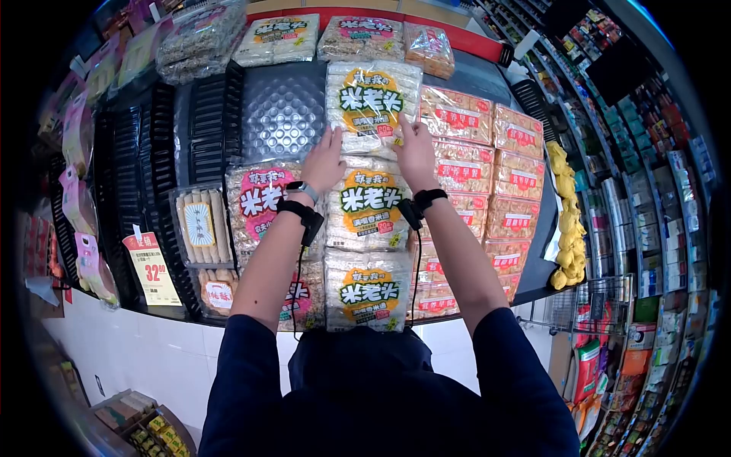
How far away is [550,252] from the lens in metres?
0.800

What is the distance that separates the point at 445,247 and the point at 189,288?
28.81 inches

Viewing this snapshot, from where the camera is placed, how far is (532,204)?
644mm

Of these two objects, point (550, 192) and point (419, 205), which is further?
point (550, 192)

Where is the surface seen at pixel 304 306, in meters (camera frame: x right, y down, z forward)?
(-0.171, 0.172, 0.564)

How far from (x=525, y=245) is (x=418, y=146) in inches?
21.64

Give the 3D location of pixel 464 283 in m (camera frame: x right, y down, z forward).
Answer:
(0.156, 0.074, 0.366)

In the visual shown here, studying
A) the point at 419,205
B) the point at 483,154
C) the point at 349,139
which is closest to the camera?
the point at 419,205

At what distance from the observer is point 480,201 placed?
1.995ft

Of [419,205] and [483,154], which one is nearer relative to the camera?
[419,205]

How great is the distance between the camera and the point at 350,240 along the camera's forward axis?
59.6 cm

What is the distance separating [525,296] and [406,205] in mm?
853

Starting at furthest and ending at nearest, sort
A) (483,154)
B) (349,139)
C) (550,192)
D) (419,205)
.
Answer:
(550,192), (483,154), (349,139), (419,205)

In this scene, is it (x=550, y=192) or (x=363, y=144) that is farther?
(x=550, y=192)

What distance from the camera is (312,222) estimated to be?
1.383ft

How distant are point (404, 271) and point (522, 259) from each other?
0.477m

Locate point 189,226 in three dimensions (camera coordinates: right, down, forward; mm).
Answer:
(-489, -33, 491)

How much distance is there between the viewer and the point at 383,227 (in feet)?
1.946

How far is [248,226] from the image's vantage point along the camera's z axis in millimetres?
475

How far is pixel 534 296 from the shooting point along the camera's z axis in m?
0.948

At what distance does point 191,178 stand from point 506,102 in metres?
0.980

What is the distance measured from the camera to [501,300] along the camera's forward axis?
32.8 cm

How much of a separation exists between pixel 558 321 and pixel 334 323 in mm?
1510
